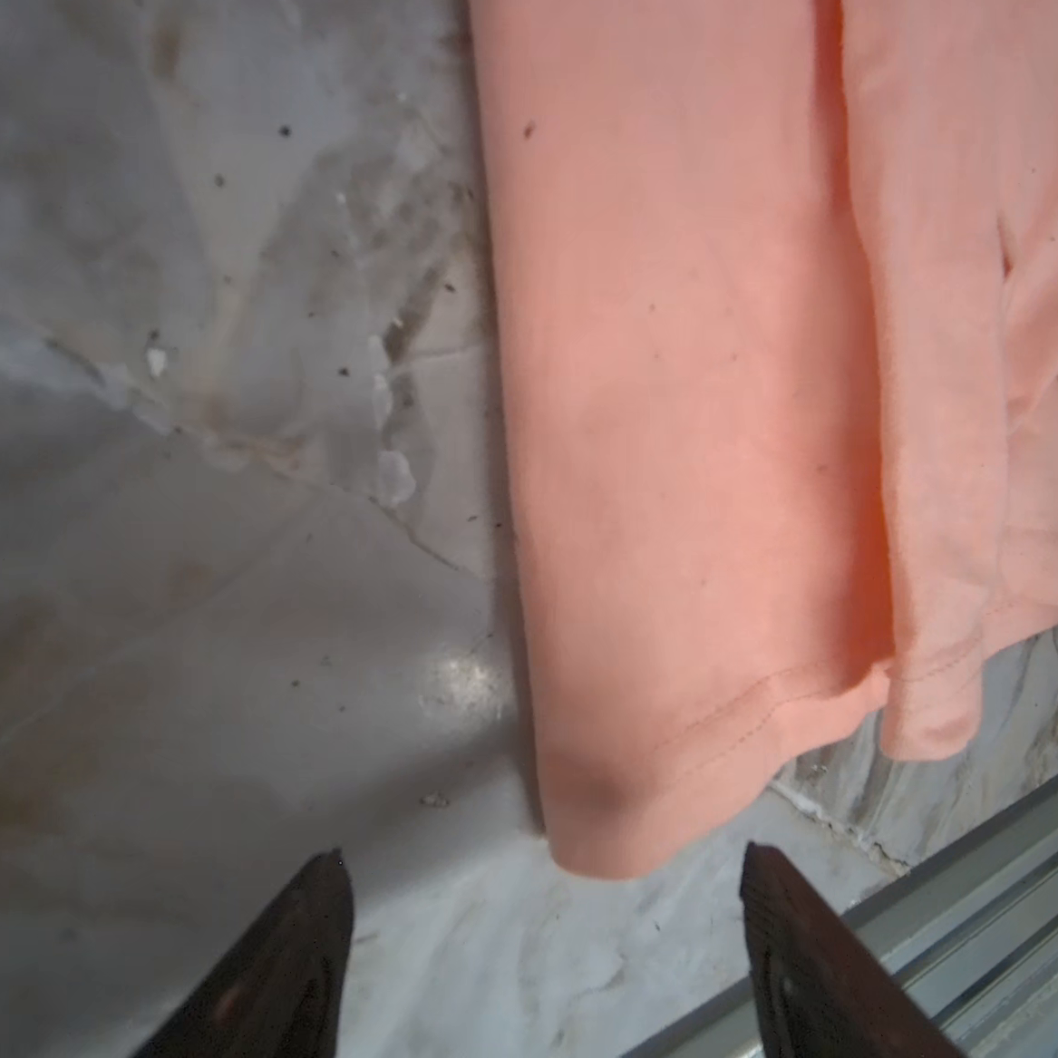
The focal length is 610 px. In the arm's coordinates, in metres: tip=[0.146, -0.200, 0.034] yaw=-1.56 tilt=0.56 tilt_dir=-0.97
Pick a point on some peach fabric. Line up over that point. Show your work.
Peach fabric: pixel (847, 198)
Where the gripper would land: (481, 803)
Gap right in the picture ≈ 0.073 m
Gap up in the picture ≈ 0.107 m
Picture right, in the arm's axes = (cos(yaw), sin(yaw)) = (cos(-1.56), sin(-1.56)) = (0.011, -1.000)
Picture up, in the arm's axes = (-sin(yaw), cos(yaw)) = (1.000, 0.011)
Move = gap right × picture right + gap up × picture up = 0.073 × (0.011, -1.000) + 0.107 × (1.000, 0.011) = (0.108, -0.072) m
Goal = tip + move = (0.146, -0.200) + (0.108, -0.072) = (0.254, -0.272) m
Length of the move = √(0.108² + (-0.072)²) = 0.130 m
Already lined up (within 0.02 m)? 0.130 ≥ 0.02, so no
